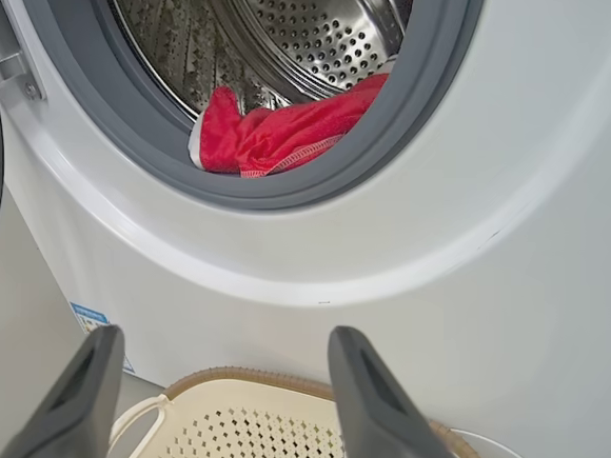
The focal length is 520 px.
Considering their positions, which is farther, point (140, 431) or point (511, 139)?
point (140, 431)

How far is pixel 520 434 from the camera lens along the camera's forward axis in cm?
39.3

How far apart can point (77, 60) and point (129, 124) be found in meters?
0.07

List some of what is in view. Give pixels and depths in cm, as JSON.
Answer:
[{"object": "perforated steel drum", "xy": [295, 6], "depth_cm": 72.6}]

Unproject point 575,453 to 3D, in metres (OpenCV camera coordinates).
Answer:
(0.190, 0.160, 0.382)

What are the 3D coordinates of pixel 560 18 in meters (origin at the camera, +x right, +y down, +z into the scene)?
(0.114, -0.094, 0.270)

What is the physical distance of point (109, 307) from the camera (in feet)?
1.89

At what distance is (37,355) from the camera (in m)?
0.74

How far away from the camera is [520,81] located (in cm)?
29.2

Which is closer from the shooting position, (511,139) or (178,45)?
(511,139)

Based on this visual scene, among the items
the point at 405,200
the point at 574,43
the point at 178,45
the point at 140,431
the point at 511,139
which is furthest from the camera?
the point at 178,45

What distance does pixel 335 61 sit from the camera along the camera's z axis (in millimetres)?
732

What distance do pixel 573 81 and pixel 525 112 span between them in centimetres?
2.5

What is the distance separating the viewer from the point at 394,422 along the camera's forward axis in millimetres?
80

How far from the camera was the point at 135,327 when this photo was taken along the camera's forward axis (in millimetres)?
572

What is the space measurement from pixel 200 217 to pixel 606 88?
0.30m

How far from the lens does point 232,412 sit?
0.51 m

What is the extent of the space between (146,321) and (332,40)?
0.44 metres
